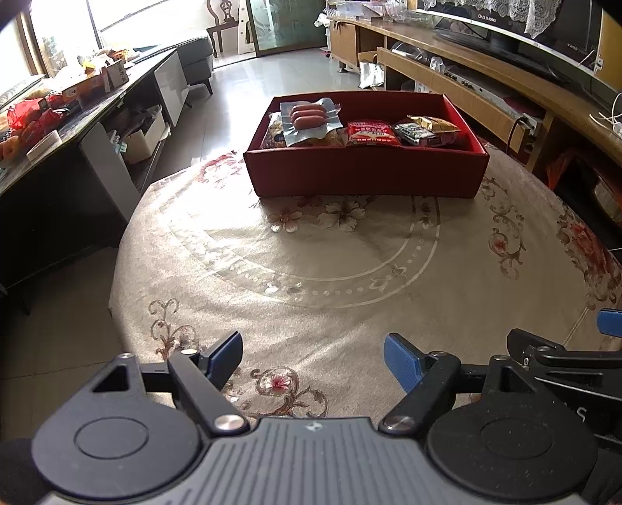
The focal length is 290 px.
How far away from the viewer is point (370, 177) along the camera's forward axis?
308 millimetres

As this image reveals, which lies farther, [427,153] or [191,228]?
[191,228]

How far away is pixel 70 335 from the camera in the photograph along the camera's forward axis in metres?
0.543

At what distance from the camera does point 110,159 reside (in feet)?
1.556

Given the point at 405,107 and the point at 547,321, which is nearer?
the point at 547,321

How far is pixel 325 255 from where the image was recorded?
0.951 ft

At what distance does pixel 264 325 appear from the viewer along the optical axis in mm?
252

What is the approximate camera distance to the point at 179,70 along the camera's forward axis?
1.110 meters

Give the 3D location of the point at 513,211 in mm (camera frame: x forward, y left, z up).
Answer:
(302, -257, 74)

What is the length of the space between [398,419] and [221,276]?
0.836 feet

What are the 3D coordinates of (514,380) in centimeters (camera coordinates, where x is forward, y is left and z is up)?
(7.5, -6.7, -3.7)

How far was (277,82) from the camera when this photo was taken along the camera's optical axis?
4.782ft

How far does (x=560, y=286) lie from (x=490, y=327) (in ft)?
0.399

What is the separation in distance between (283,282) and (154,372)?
0.194 m

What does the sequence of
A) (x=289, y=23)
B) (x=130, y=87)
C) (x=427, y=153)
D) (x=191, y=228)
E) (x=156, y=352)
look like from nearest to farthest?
(x=156, y=352)
(x=427, y=153)
(x=191, y=228)
(x=130, y=87)
(x=289, y=23)

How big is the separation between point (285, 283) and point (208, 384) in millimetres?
199

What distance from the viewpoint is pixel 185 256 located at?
0.307 metres

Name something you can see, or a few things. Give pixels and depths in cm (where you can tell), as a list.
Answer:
- yellow pack (433, 124): 31.0 cm
- red box (366, 171): 30.1 cm
- red snack pack (371, 133): 30.6 cm
- clear sausage pack (309, 118)
- dark pack (414, 133): 31.8 cm
- beige flowered cloth (331, 263): 28.3 cm
